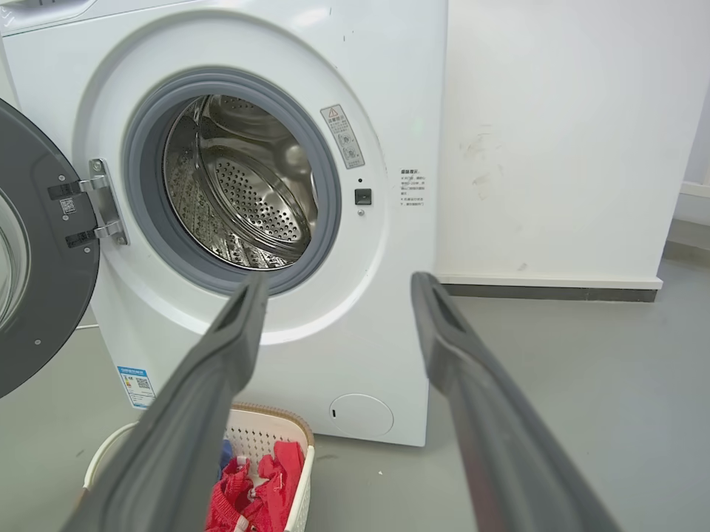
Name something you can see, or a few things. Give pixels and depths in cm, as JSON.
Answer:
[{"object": "door", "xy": [63, 286], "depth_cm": 51.7}, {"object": "white wall", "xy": [565, 133], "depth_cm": 93.6}]

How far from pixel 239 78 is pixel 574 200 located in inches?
36.12

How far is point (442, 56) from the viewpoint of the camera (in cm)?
39.4

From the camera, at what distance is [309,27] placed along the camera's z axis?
400 millimetres

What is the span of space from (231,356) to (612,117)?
1117 mm

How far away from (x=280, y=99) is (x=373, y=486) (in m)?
0.62

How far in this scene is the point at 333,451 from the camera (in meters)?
0.69

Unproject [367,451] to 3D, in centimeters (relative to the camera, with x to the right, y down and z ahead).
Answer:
(2.1, 34.6, 68.8)

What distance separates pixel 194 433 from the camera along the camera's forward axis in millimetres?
66

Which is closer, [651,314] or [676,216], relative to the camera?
[651,314]

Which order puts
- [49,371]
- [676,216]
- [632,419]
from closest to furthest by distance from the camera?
[632,419] < [49,371] < [676,216]

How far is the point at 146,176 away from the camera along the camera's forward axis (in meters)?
0.55

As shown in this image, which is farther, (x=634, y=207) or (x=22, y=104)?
(x=634, y=207)

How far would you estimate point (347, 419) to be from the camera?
65.5cm

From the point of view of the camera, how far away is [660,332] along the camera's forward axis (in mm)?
963

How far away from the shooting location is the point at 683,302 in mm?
1079

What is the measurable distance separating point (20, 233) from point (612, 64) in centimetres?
119.7

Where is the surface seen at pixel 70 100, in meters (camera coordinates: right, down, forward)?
(-0.400, -0.233, 0.480)
